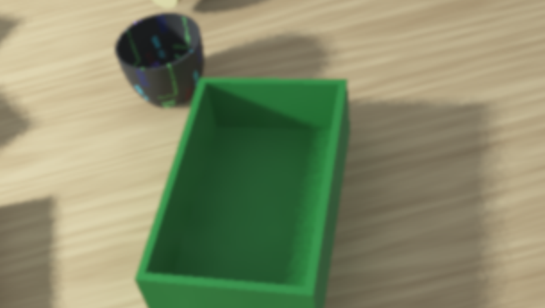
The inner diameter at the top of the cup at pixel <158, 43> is 4.9 cm.
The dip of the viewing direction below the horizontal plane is 47°.
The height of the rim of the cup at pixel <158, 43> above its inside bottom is 3.0 cm.
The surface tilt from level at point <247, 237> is 0°.
